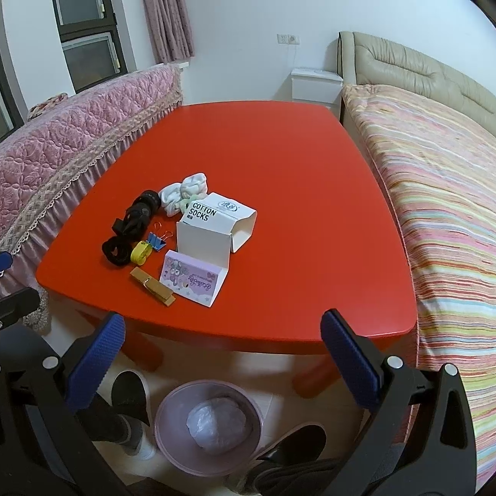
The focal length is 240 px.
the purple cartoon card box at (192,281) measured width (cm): 4
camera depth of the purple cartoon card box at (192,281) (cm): 23
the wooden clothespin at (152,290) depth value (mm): 233
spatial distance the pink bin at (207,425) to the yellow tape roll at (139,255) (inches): 20
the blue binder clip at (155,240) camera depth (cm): 28
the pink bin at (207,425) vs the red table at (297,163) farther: pink bin
